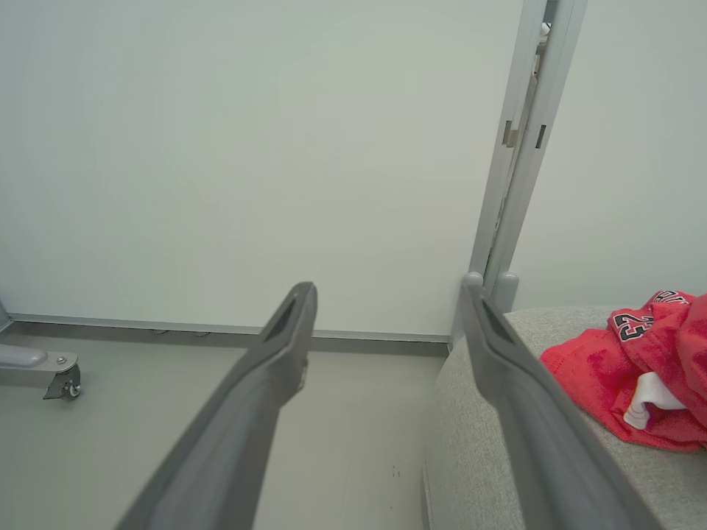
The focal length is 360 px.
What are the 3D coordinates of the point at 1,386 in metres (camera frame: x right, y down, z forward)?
(-0.686, 0.238, 0.717)

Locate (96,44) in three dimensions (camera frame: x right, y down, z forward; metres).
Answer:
(-0.361, -0.310, 0.513)

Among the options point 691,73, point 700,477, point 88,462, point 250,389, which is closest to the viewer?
point 250,389

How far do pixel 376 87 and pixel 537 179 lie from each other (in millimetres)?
298

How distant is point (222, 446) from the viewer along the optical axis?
0.063 metres

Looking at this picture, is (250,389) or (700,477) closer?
(250,389)

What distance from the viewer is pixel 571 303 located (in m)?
0.693

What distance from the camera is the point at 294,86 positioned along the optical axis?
0.530m

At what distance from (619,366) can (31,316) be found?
40.18 inches

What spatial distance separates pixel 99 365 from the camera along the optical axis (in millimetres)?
766

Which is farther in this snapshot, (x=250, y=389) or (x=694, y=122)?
(x=694, y=122)

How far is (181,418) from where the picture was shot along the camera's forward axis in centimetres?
66.1

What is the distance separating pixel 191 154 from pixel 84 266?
1.077 ft

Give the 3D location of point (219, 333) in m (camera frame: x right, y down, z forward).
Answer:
(-0.306, 0.157, 0.855)

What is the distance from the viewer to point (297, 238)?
0.652 m

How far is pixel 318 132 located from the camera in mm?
561

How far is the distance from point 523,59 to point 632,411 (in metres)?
0.471

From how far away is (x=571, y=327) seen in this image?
0.361m

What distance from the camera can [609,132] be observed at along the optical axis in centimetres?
53.1

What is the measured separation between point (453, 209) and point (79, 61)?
1.977 ft

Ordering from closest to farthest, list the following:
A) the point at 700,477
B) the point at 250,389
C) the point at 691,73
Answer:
the point at 250,389 < the point at 700,477 < the point at 691,73

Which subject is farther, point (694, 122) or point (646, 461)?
point (694, 122)

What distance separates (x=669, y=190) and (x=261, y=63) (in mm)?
680
